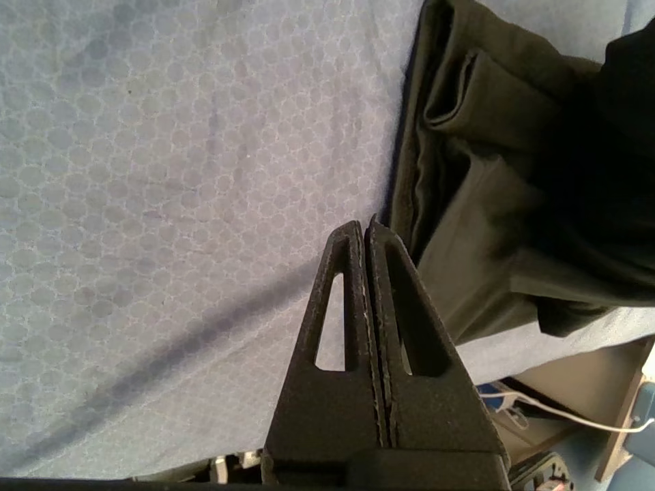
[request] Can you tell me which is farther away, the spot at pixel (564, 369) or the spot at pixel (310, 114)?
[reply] The spot at pixel (564, 369).
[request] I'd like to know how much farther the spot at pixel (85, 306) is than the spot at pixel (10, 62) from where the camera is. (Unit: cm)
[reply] 3.4cm.
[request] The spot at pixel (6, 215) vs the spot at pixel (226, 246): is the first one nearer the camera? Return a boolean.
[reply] True
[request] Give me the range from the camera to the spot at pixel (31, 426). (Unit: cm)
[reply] 16.5cm.
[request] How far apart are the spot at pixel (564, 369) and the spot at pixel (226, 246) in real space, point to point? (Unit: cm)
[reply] 124.0cm.
